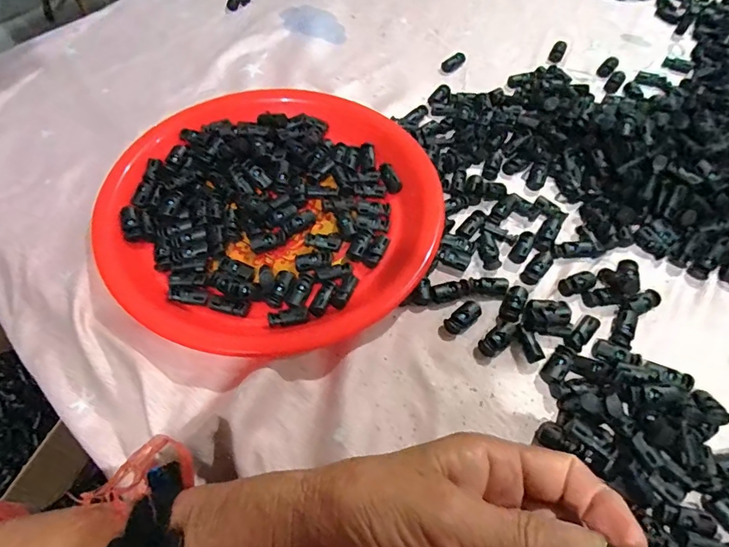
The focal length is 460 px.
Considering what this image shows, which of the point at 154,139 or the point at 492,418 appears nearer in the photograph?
the point at 492,418

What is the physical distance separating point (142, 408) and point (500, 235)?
28.7 cm

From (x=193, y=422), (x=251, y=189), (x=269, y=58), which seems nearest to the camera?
(x=193, y=422)

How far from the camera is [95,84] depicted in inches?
17.54

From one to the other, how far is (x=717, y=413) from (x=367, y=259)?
9.12 inches

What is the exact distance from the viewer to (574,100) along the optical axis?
42.9 cm

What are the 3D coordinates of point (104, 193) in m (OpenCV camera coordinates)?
(-0.206, -0.064, 0.350)

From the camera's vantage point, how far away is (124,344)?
30.0cm

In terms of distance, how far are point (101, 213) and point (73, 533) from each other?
0.227m

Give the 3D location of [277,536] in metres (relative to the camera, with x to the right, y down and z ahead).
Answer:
(-0.038, 0.115, 0.196)

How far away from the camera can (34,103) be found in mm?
427

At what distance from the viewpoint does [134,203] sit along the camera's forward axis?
1.143 feet

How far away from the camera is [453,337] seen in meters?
0.328

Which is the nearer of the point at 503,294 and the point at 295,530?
the point at 295,530

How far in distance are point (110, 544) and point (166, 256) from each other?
19.5cm

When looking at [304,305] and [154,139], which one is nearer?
[304,305]

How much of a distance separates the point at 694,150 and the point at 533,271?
0.165m

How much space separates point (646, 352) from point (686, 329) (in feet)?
0.137

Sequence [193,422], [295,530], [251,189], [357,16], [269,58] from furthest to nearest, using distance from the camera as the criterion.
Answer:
[357,16] → [269,58] → [251,189] → [193,422] → [295,530]

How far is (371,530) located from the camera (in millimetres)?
182

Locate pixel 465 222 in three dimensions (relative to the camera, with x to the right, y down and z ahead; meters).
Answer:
(0.078, -0.040, 0.377)

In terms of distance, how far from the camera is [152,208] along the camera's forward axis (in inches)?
13.94

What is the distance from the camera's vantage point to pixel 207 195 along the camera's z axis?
36.7cm
